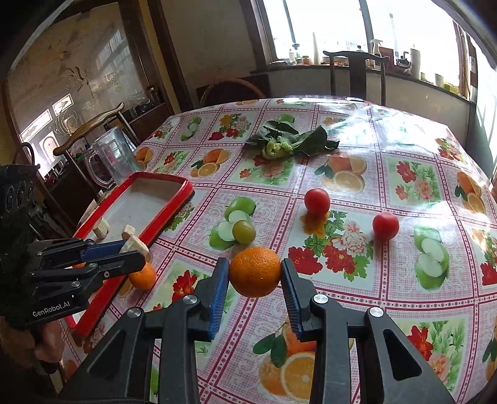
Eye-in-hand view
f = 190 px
how wide the small green round fruit is? Answer in centimetres. Answer: 2.5
